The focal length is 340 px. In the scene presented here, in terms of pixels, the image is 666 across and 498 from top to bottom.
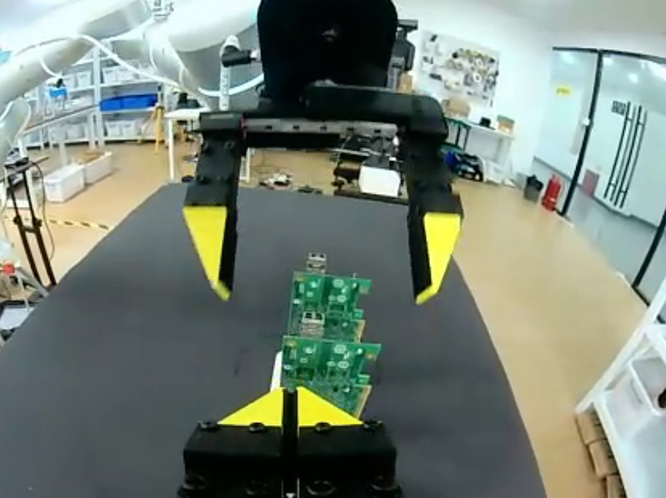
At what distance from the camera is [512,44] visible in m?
3.55

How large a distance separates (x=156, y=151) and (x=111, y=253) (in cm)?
386.2

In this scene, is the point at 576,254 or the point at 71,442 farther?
the point at 576,254

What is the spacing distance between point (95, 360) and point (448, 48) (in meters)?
4.67

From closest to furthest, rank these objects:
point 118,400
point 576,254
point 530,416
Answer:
1. point 118,400
2. point 530,416
3. point 576,254

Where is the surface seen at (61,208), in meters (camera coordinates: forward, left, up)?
(2.245, 2.326, 0.399)

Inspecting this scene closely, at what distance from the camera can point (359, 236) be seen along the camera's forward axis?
0.67 meters

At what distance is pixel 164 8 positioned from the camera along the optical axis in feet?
10.81

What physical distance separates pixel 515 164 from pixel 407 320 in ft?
16.00

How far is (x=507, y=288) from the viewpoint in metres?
2.00

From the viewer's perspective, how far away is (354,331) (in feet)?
1.01

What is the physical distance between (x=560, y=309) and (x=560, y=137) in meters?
3.20

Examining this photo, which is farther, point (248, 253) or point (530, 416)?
point (530, 416)

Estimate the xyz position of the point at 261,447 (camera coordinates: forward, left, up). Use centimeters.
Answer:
(7.3, 1.7, -5.0)

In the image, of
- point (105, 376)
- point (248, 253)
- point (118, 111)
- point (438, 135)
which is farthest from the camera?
point (118, 111)

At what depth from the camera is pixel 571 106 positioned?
344.6 cm

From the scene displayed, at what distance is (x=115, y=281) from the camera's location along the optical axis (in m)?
0.44

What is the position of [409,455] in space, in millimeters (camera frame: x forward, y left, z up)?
(287, -80, -203)

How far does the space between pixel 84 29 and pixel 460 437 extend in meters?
0.83

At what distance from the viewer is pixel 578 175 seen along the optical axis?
346.0cm

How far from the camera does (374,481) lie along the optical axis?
0.221ft

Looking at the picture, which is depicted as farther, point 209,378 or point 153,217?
point 153,217

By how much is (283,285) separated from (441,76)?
4.33 meters
